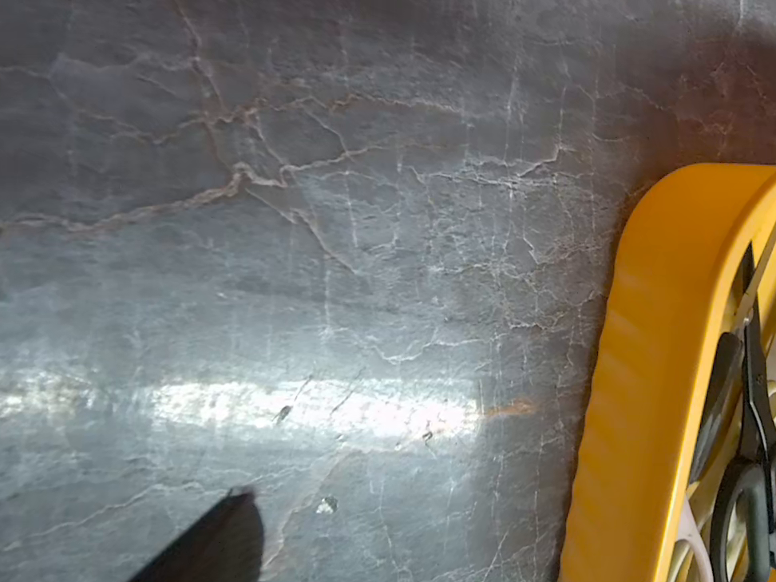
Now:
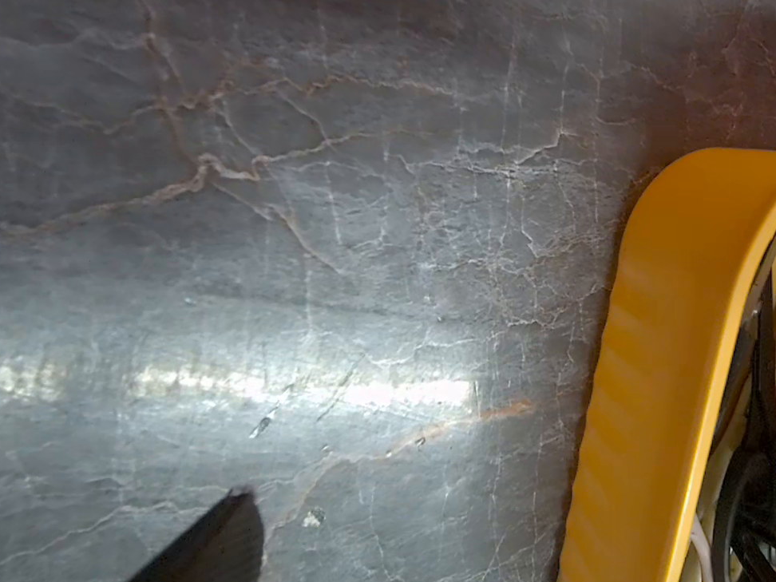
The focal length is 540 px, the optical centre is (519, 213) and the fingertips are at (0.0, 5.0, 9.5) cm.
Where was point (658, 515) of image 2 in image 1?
[649, 511]
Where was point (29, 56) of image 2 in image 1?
[93, 75]
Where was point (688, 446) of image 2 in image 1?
[676, 443]
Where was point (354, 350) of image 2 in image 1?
[368, 345]
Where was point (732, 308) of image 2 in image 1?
[713, 310]
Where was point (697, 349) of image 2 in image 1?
[682, 350]
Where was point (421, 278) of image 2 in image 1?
[430, 280]
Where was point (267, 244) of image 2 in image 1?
[291, 245]
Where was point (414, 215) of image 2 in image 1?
[424, 222]
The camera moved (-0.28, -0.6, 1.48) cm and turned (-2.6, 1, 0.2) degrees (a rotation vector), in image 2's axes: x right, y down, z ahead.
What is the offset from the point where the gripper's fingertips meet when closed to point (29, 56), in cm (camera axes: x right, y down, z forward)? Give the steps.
Match in image 1: (93, 75)
Lens distortion: small
Without the rotation = (93, 75) rotated by (2.6, -1, -0.2) degrees = (71, 48)
Disparity in x = 71 - 29 = 42 px
Pixels from centre = 71 - 519 = -448 px
Depth = (focal length · move right - pixels from centre · move ahead) / disparity = (540 · (-0.28) - (-448) · 1.48) / 42 = (-151.2 - (-663.04)) / 42 = 511.84 / 42 = 12.2 cm
Right of the camera ≈ -11.1 cm
Down from the camera ≈ -3.3 cm
From the fingertips = (right, down, depth) - fingertips = (-11.1, -3.3, 12.2) - (0.0, 5.0, 9.5) = (-11.1, -8.3, 2.7) cm
Between the fingers? no
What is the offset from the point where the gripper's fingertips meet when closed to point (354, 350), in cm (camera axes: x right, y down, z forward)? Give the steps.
Match in image 1: (368, 345)
Lens distortion: small
Without the rotation = (368, 345) rotated by (2.6, -1, -0.2) degrees = (360, 320)
Disparity in y = 320 - 350 = -30 px
Pixels from centre = 320 - 213 = 107 px
Depth = (focal length · move down - pixels from centre · move ahead) / disparity = (540 · (-0.6) - 107 · 1.48) / (-30) = (-324 - 158.36) / (-30) = -482.36 / (-30) = 16.1 cm
Right of the camera ≈ -4.9 cm
Down from the camera ≈ 3.8 cm
From the fingertips = (right, down, depth) - fingertips = (-4.9, 3.8, 16.1) - (0.0, 5.0, 9.5) = (-4.9, -1.2, 6.6) cm
Between the fingers? no
